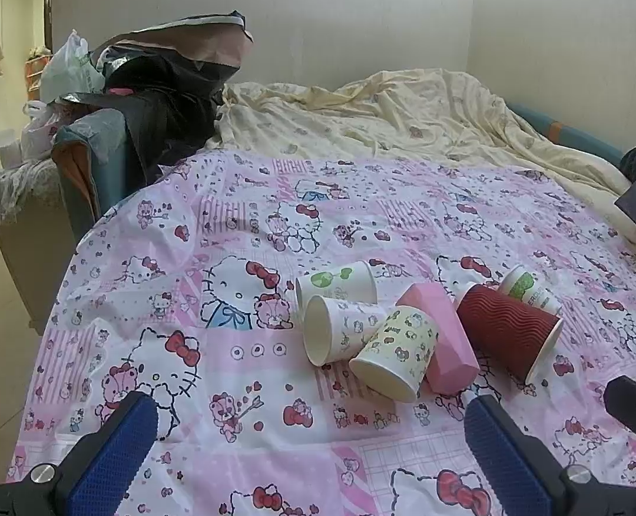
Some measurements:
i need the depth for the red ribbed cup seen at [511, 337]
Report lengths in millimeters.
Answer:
347 mm
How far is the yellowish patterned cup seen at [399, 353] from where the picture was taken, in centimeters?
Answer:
29.4 cm
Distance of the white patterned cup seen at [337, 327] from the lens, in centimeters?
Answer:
33.0 cm
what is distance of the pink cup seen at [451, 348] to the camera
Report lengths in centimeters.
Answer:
33.0 cm
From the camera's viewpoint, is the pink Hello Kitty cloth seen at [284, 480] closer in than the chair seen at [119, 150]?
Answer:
yep
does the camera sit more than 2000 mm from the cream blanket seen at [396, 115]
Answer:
nope
